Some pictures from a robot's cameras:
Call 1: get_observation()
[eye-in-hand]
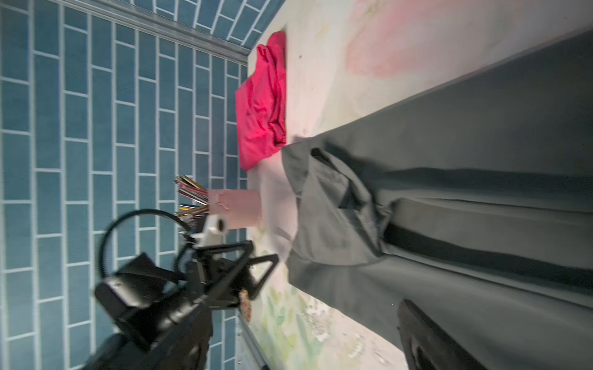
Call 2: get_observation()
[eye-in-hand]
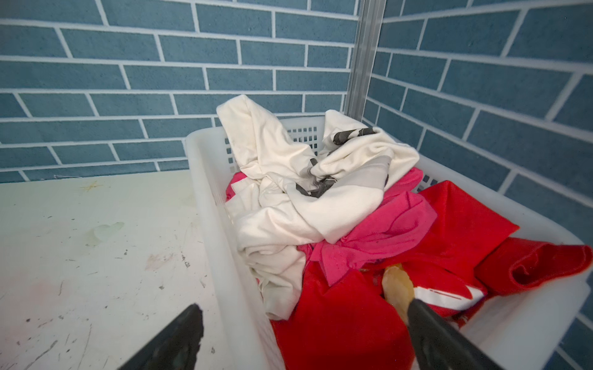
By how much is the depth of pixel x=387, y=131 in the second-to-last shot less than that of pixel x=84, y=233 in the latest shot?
63 mm

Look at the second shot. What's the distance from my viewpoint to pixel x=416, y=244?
176 mm

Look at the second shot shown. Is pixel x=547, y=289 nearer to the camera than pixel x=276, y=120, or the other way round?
pixel x=547, y=289

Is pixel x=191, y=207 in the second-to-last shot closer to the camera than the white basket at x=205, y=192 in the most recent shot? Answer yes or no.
no

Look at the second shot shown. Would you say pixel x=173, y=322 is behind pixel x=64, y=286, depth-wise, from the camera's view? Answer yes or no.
no

